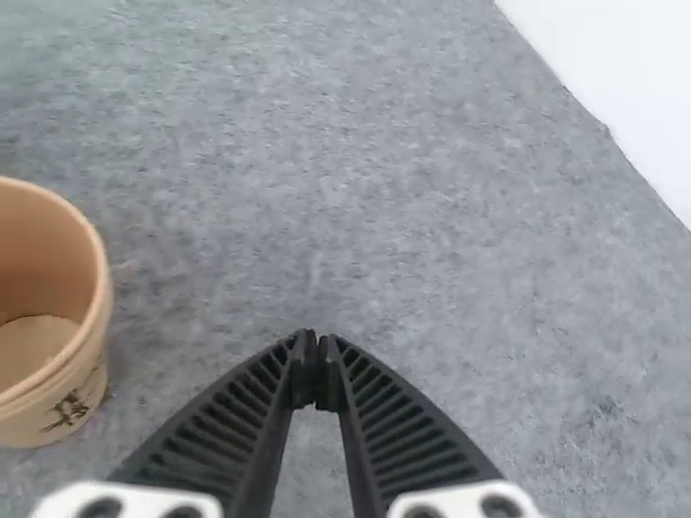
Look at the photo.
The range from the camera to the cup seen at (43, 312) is 21 cm.
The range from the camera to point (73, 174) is 27 cm.
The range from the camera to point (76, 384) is 15 cm.
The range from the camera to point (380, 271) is 30 cm.
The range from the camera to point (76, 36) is 32 cm.
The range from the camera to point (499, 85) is 44 cm.
